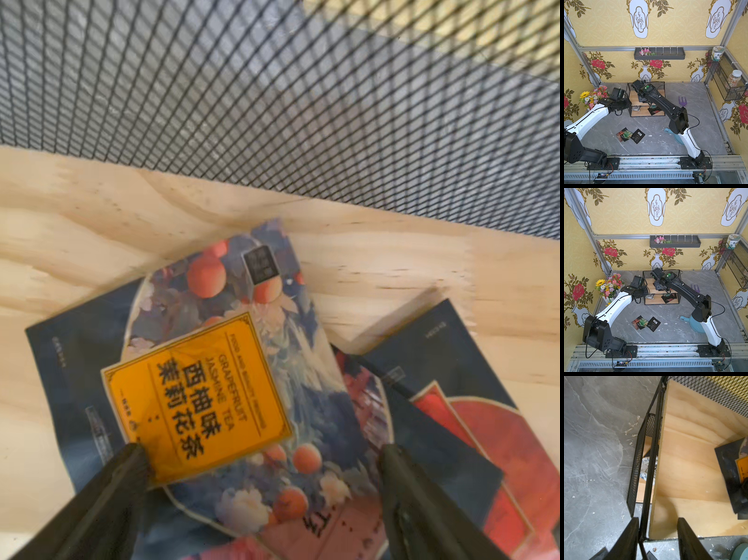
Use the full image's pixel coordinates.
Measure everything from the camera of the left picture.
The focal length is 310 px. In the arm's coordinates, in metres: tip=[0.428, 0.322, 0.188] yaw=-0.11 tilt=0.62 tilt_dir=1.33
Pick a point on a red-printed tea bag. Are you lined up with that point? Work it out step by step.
Red-printed tea bag: at (478, 436)
Where the gripper would land if it went straight down: (259, 461)
Error right in the picture ≈ 0.074 m
Error up in the picture ≈ 0.004 m
Picture right, in the arm's axes = (cos(yaw), sin(yaw)) = (cos(-0.11), sin(-0.11)) = (0.994, -0.110)
Picture up, in the arm's axes = (-sin(yaw), cos(yaw)) = (0.110, 0.994)
Move = error right · picture right + error up · picture up = 0.074 · (0.994, -0.110) + 0.004 · (0.110, 0.994) = (0.074, -0.004) m
Goal = tip + move = (0.428, 0.322) + (0.074, -0.004) = (0.502, 0.318) m
Distance to move = √(0.074² + (-0.004)²) = 0.074 m
Lined up (within 0.02 m)? 0.074 ≥ 0.02, so no
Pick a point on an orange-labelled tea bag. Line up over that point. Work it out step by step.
Orange-labelled tea bag: at (196, 388)
Where the gripper would land if it went straight down: (259, 461)
Error right in the picture ≈ -0.019 m
Error up in the picture ≈ 0.020 m
Picture right, in the arm's axes = (cos(yaw), sin(yaw)) = (cos(-0.11), sin(-0.11)) = (0.994, -0.110)
Picture up, in the arm's axes = (-sin(yaw), cos(yaw)) = (0.110, 0.994)
Move = error right · picture right + error up · picture up = -0.019 · (0.994, -0.110) + 0.020 · (0.110, 0.994) = (-0.017, 0.022) m
Goal = tip + move = (0.428, 0.322) + (-0.017, 0.022) = (0.411, 0.344) m
Distance to move = √((-0.017)² + 0.022²) = 0.028 m
Lined up to begin with (within 0.02 m)? 0.028 ≥ 0.02, so no
